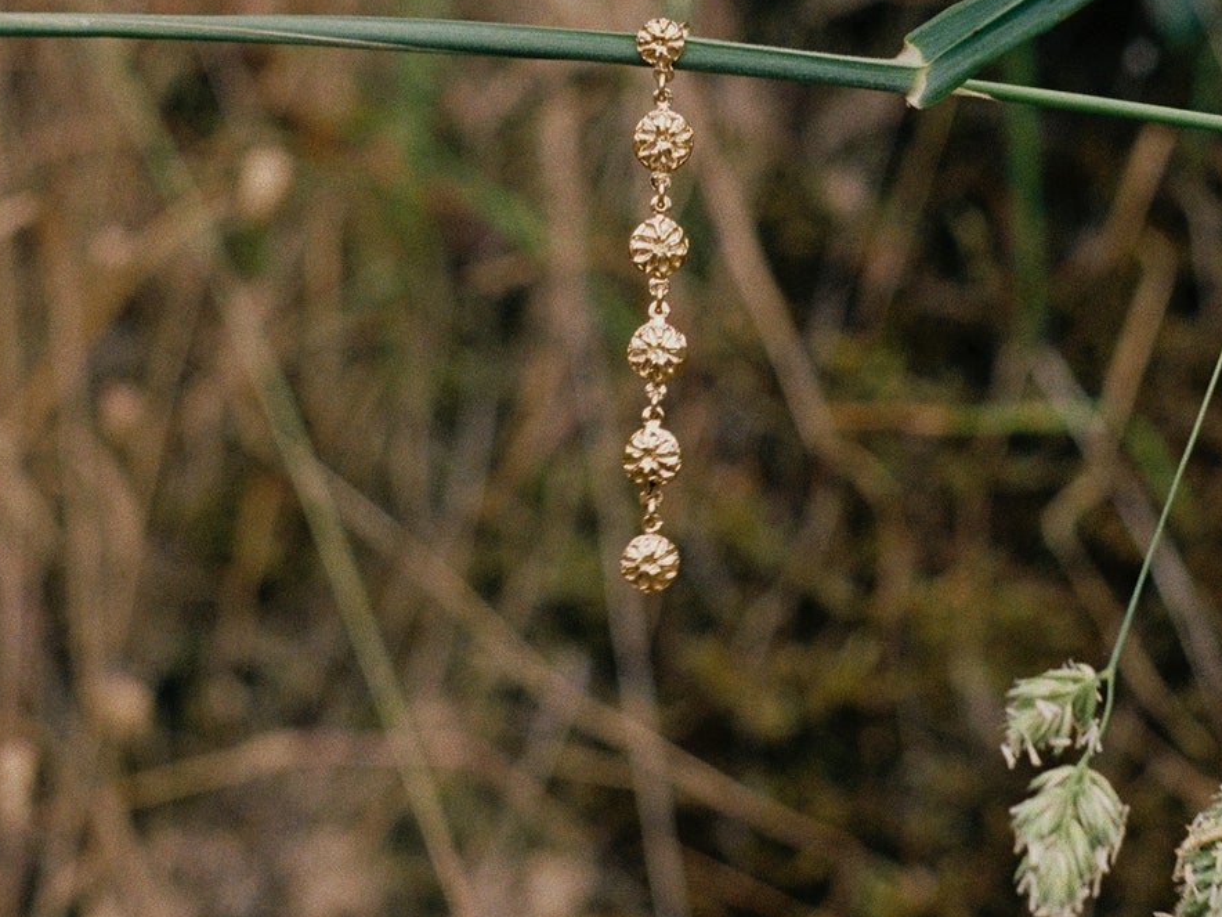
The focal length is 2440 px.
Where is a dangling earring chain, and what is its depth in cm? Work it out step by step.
Location: (660, 325)
Edges: (649, 585), (665, 20)
Span in pixels = sqrt((665 - 649)^2 + (585 - 20)^2) = 565 px
Real span ≈ 5.7 cm
Distance = focal length * real span / span in pixels = 2440 * 5.7 / 565 = 24.6 cm
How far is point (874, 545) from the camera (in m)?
0.392
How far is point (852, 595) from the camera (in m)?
0.389
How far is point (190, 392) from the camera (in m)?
0.425
